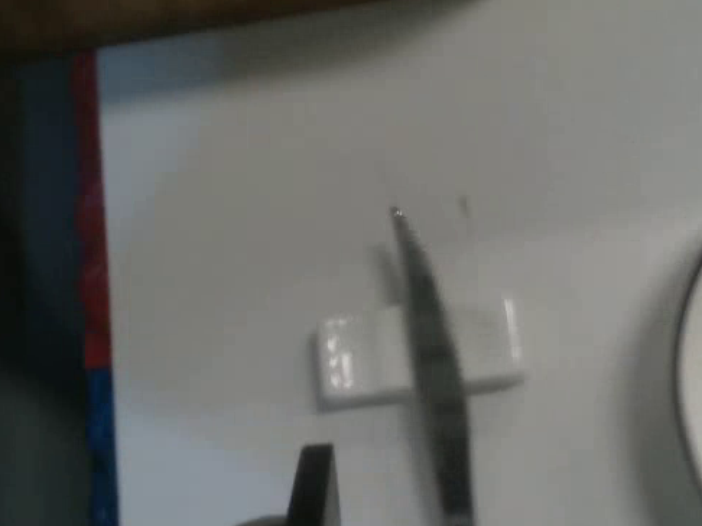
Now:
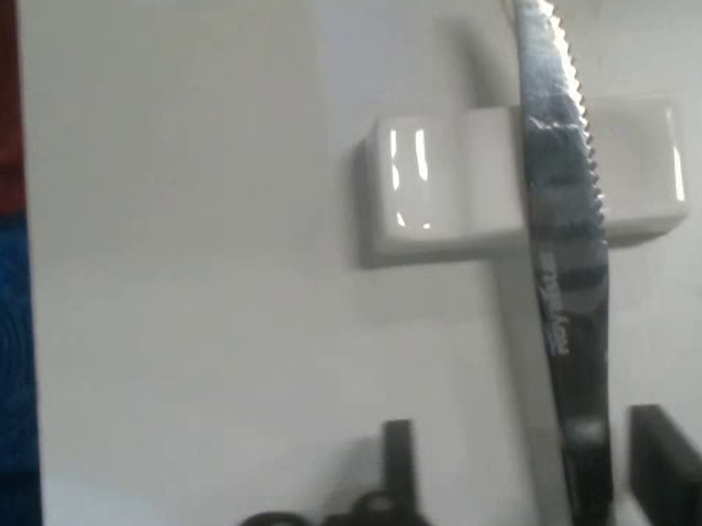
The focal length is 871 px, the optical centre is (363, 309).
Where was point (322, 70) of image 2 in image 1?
[293, 285]
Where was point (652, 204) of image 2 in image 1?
[499, 366]
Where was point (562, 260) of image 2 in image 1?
[441, 406]
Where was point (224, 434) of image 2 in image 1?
out of view
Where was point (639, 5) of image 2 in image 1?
[499, 229]
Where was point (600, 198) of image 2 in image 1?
[463, 364]
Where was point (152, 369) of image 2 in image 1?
[186, 484]
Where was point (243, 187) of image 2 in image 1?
[243, 363]
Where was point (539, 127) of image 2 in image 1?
[421, 320]
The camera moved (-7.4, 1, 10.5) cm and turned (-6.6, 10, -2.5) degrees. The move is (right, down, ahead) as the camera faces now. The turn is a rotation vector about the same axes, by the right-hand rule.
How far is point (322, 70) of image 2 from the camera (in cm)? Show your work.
Same point in image 1: (293, 285)
Lens distortion: small
With the camera's turn undone = (293, 285) rotated by (6.6, -10, 2.5) degrees = (138, 175)
Parallax in x = 138 - 322 = -184 px
Pixels from centre = 138 - 363 = -225 px
Depth = (focal length * move right - pixels from centre * move ahead) / parallax = (871 * (-7.4) - (-225) * 10.5) / (-184) = (-6445.4 - (-2362.5)) / (-184) = -4082.9 / (-184) = 22.2 cm
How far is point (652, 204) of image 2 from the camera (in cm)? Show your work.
Same point in image 1: (499, 366)
Lens distortion: small
With the camera's turn undone = (499, 366) rotated by (6.6, -10, 2.5) degrees = (345, 268)
Parallax in x = 345 - 652 = -307 px
Pixels from centre = 345 - 363 = -18 px
Depth = (focal length * move right - pixels from centre * move ahead) / parallax = (871 * (-7.4) - (-18) * 10.5) / (-307) = (-6445.4 - (-189)) / (-307) = -6256.4 / (-307) = 20.4 cm
